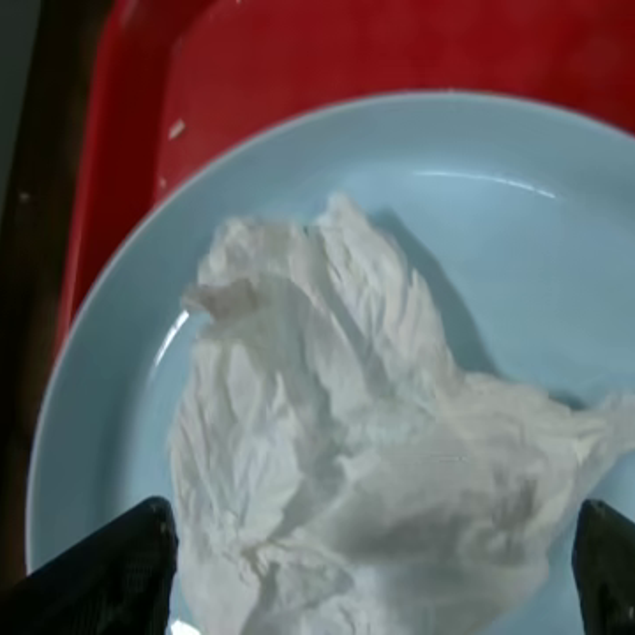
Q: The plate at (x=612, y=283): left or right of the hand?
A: Looks like right.
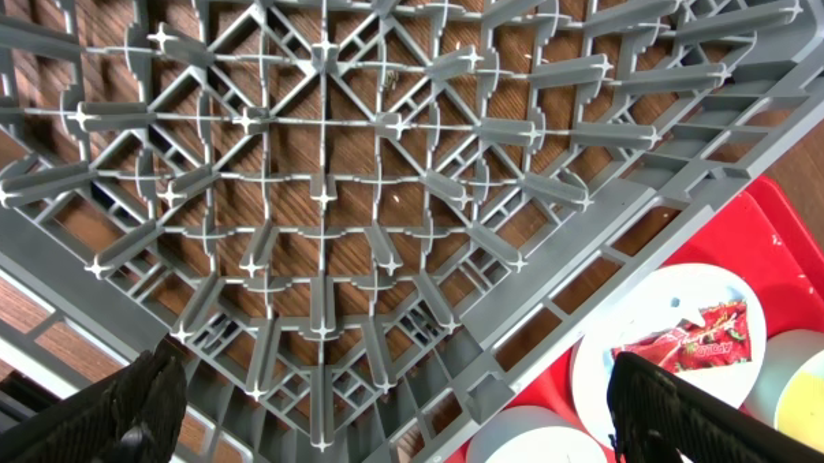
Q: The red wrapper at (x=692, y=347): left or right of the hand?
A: Looks like right.
